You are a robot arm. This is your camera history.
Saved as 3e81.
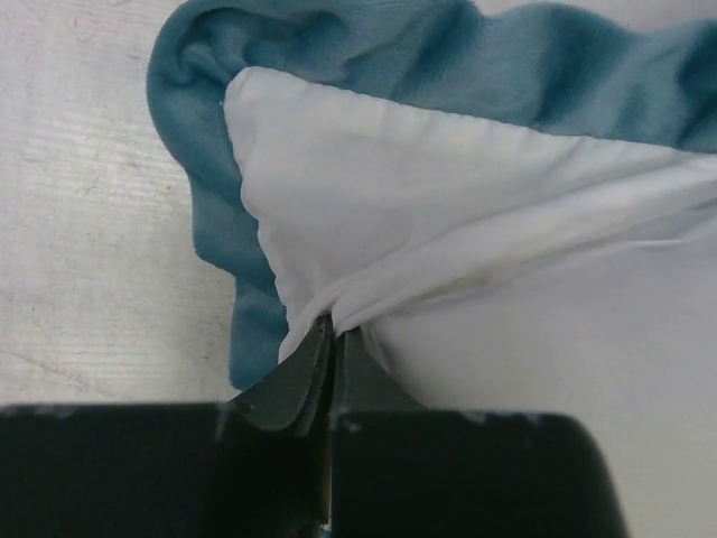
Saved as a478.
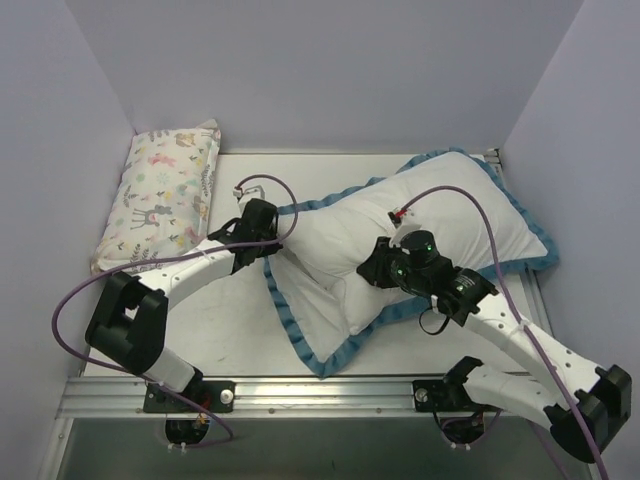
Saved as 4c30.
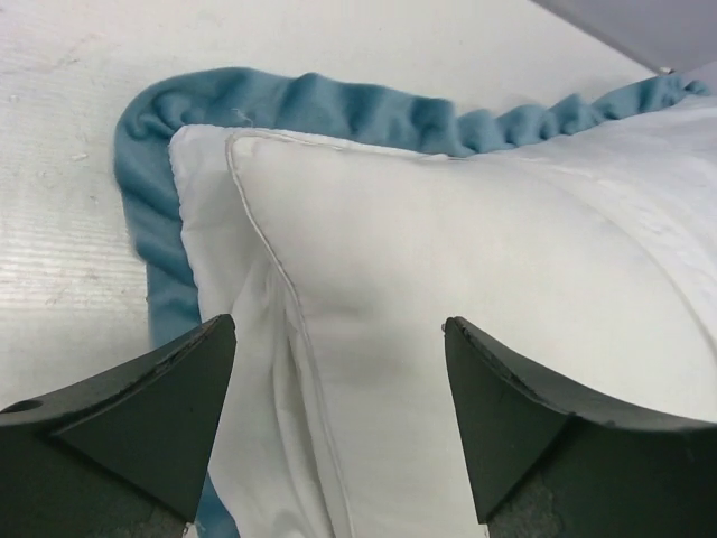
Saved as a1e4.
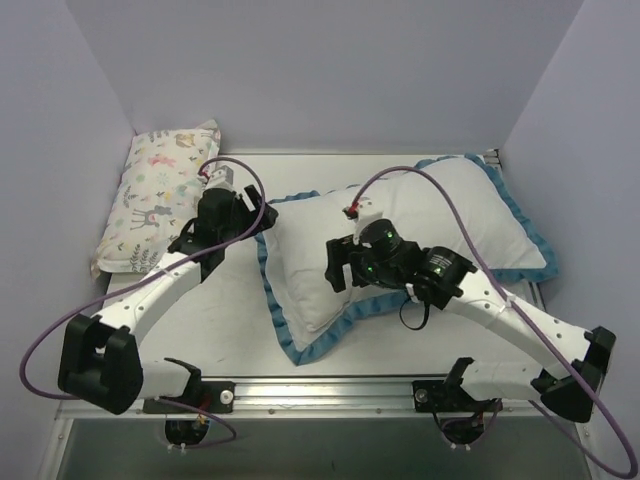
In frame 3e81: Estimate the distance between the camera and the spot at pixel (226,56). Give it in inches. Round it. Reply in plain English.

Its depth is about 6 inches.

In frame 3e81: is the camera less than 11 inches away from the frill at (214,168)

yes

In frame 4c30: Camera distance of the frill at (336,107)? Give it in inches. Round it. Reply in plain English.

Maybe 14 inches.

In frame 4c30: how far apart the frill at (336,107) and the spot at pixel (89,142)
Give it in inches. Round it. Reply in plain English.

Straight line: 7 inches.

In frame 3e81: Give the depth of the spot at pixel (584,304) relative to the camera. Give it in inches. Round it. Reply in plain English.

7 inches, roughly.

